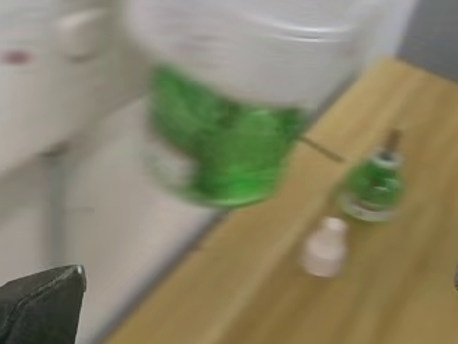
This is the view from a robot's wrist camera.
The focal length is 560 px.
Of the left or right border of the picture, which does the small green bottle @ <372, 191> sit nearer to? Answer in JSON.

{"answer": "right"}

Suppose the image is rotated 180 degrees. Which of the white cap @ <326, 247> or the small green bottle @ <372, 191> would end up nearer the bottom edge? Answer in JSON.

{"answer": "the small green bottle"}

